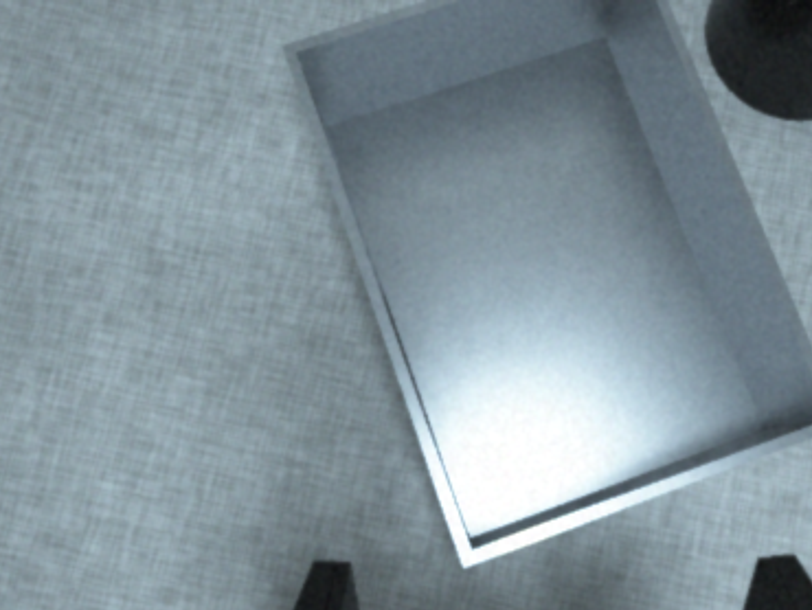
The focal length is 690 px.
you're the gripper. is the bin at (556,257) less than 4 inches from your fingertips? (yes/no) No.
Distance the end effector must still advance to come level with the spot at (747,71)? Close to 26.7 centimetres.
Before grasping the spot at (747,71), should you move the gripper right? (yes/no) Yes.
